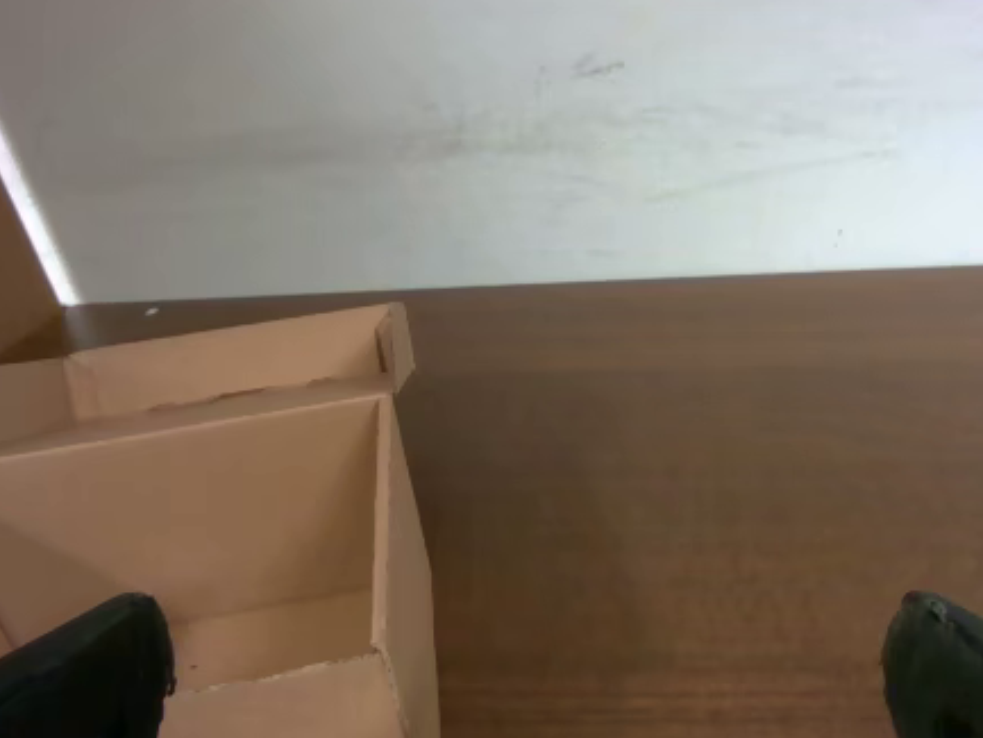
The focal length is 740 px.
How far is the box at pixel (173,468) from my fingertips? Reply in plain English. approx 25.1 centimeters
